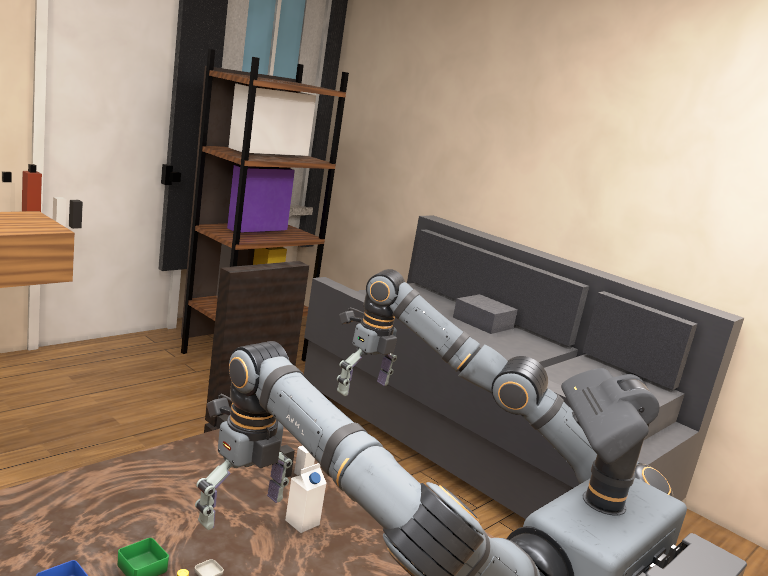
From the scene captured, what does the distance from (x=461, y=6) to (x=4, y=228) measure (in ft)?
10.13

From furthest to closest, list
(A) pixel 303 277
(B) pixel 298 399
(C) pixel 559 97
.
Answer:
(C) pixel 559 97 > (A) pixel 303 277 > (B) pixel 298 399

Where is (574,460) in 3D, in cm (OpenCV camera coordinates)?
(35.4, 32.0, 132.8)

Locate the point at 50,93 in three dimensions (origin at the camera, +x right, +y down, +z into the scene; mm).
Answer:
(-1901, -1109, 4076)

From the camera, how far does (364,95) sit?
528.8cm

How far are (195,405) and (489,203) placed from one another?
2204 millimetres

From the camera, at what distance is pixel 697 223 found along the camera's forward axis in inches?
146.81

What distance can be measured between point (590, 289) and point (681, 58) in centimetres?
128.8

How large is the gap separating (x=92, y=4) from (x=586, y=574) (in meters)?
4.16

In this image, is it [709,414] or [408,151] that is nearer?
[709,414]

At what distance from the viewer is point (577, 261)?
4.22 meters

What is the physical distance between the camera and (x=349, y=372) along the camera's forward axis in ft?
4.70

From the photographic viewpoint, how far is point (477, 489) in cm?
374.3

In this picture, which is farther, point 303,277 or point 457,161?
point 457,161

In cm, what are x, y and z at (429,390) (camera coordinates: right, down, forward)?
(23.5, 53.0, 369.7)

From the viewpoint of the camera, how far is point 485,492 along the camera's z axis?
3559 millimetres

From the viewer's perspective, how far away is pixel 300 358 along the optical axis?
5.00m

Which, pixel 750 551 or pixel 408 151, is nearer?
pixel 750 551

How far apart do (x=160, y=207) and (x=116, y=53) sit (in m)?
1.01

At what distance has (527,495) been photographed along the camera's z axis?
11.113 ft

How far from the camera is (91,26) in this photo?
412.0 cm

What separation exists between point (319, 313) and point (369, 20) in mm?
2310

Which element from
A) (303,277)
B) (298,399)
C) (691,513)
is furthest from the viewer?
(691,513)
